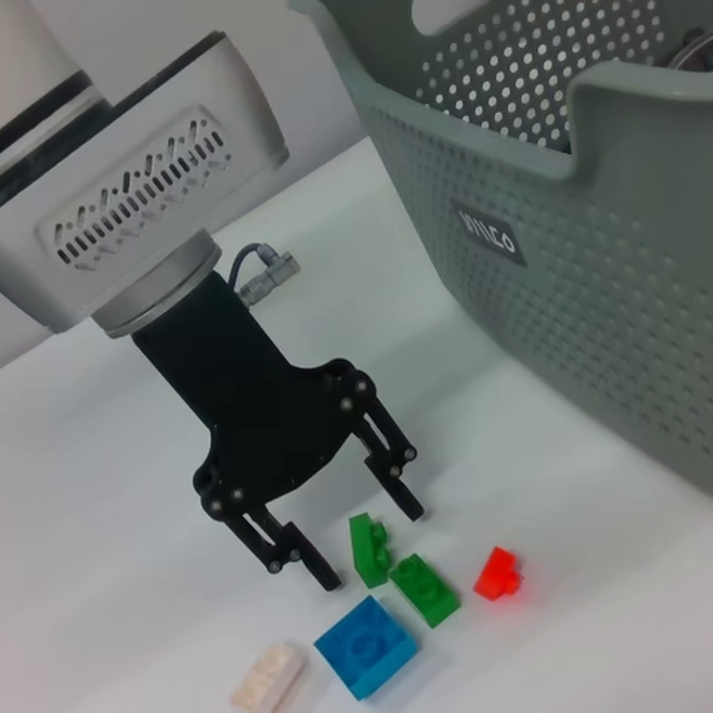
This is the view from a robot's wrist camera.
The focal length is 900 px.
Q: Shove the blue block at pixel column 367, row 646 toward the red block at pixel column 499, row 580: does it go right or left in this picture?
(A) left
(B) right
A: B
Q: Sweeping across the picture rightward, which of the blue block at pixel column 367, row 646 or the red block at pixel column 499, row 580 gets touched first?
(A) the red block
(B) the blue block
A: B
